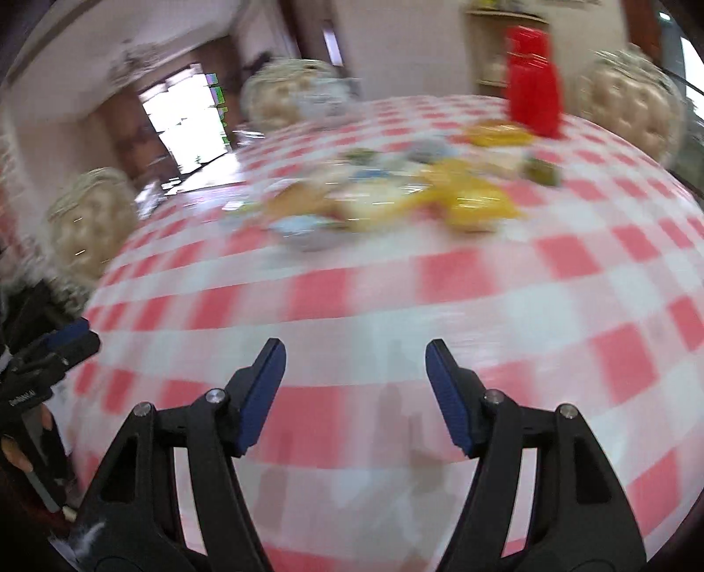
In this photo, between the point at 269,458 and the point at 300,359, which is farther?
the point at 300,359

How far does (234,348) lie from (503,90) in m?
1.313

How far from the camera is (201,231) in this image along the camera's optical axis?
15.00 inches

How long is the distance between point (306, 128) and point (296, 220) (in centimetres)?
65.4

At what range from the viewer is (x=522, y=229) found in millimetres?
224

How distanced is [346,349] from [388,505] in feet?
0.354

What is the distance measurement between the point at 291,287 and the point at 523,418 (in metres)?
0.210

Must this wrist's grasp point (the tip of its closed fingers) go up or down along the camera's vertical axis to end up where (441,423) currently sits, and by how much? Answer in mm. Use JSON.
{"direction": "down", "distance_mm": 47}

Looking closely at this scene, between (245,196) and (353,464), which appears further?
(245,196)

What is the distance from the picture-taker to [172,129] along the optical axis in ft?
11.829

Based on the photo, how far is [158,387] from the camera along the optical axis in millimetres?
183

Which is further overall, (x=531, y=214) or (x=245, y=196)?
(x=245, y=196)

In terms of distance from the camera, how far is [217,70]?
132.44 inches

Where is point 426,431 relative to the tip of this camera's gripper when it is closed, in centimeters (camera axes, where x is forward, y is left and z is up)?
(-0.1, -3.8, -5.1)

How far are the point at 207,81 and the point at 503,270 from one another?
5484mm

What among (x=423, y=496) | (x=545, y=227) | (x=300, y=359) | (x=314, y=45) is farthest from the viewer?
(x=314, y=45)

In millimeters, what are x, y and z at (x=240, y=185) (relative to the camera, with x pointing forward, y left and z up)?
(492, 232, 179)

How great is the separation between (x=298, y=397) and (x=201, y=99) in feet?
17.942

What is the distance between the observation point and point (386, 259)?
0.776ft

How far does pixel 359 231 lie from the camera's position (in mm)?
276

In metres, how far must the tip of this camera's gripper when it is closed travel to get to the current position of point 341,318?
0.073

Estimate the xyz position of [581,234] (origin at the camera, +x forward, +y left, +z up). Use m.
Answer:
(0.198, -0.224, 0.039)

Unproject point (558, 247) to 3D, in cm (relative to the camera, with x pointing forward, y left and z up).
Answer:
(19.6, -18.4, 2.4)

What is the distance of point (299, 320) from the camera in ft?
0.682

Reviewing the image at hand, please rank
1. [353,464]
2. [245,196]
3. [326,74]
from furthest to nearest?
[326,74], [245,196], [353,464]

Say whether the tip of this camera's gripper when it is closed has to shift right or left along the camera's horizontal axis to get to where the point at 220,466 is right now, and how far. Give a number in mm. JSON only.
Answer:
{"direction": "left", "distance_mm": 34}

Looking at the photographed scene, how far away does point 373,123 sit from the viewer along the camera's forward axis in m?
0.611
